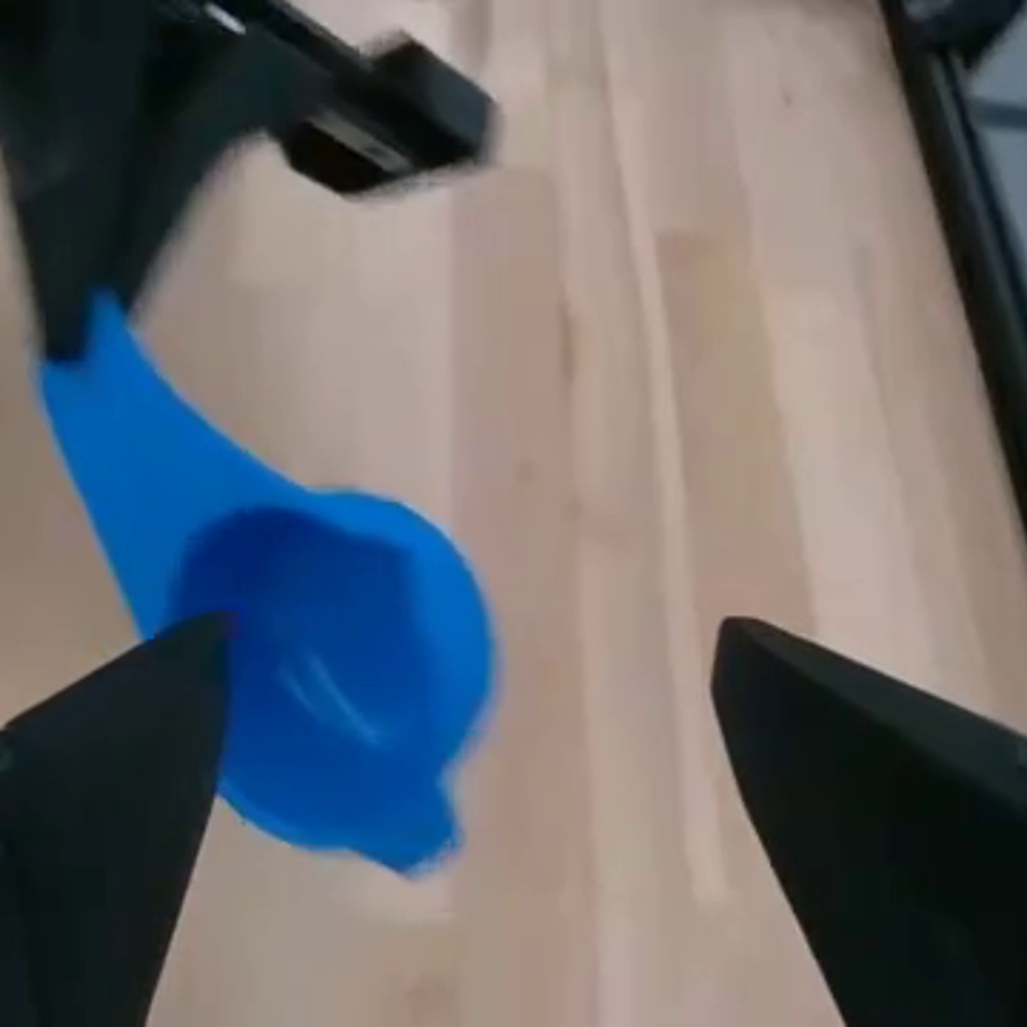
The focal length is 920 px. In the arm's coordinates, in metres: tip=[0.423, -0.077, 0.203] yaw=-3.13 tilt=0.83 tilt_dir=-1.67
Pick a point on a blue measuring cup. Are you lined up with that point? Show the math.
Blue measuring cup: pixel (340, 583)
Where the gripper would land if it went straight down: (437, 716)
Gap right in the image ≈ -0.014 m
Gap up in the image ≈ 0.020 m
Image right, in the arm's axes = (cos(yaw), sin(yaw)) = (cos(-3.13), sin(-3.13)) = (-1.000, -0.012)
Image up, in the arm's axes = (-sin(yaw), cos(yaw)) = (0.012, -1.000)
Move = gap right · image right + gap up · image up = -0.014 · (-1.000, -0.012) + 0.020 · (0.012, -1.000) = (0.014, -0.020) m
Goal = tip + move = (0.423, -0.077) + (0.014, -0.020) = (0.437, -0.097) m
Distance to move = √(0.014² + (-0.020)²) = 0.024 m
Lined up (within 0.02 m)? 0.024 ≥ 0.02, so no
